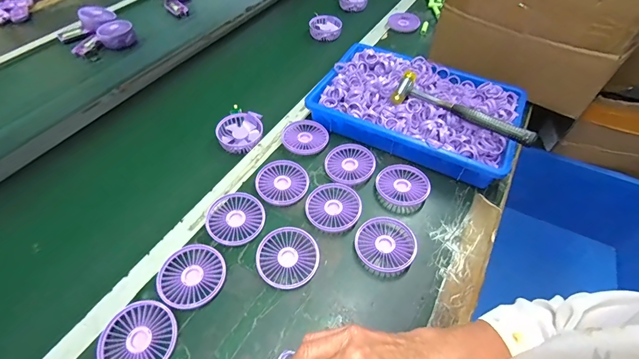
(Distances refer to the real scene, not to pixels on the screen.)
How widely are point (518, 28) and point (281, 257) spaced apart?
1.953 ft

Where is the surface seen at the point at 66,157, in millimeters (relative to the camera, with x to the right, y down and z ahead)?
(-605, -52, 764)

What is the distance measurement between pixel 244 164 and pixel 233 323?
0.910 ft

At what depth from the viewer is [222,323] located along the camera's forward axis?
0.42 meters

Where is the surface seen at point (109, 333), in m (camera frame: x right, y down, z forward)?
(-0.258, 0.189, 0.392)

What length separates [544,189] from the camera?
2.860 ft

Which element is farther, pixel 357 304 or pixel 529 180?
pixel 529 180

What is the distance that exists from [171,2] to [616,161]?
1299 millimetres

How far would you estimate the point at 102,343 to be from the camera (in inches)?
15.12

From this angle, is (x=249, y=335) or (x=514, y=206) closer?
(x=249, y=335)

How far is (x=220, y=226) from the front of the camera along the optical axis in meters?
0.49

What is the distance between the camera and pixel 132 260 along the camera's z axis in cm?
83.5

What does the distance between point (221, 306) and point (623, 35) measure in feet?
2.48

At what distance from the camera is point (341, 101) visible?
0.61 m

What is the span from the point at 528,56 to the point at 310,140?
0.46m

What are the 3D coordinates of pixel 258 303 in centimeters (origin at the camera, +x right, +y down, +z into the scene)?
(-8.3, 16.8, 43.1)

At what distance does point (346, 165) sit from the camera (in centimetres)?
56.8

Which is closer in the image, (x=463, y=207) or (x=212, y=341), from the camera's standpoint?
(x=212, y=341)

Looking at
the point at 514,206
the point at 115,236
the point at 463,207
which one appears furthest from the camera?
the point at 514,206

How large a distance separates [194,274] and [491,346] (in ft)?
1.20

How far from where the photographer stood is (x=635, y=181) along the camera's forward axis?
755 mm

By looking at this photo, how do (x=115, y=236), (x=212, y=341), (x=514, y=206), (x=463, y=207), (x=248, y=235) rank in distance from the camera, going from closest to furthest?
1. (x=212, y=341)
2. (x=248, y=235)
3. (x=463, y=207)
4. (x=115, y=236)
5. (x=514, y=206)

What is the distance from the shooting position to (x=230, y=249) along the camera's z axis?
47.3 cm
